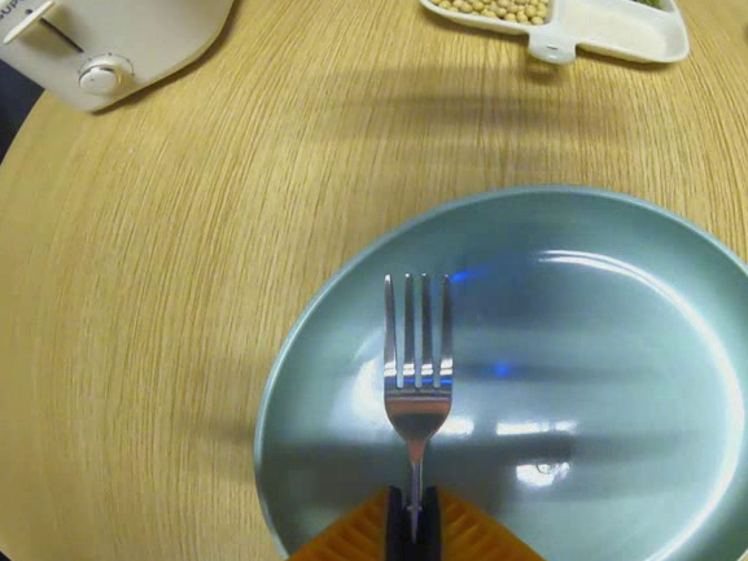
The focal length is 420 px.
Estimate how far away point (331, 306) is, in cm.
14.4
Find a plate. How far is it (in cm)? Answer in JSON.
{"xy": [620, 437], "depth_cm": 14.9}
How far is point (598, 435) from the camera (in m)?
0.151
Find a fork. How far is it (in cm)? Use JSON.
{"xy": [412, 388], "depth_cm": 14.8}
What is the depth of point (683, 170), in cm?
16.4
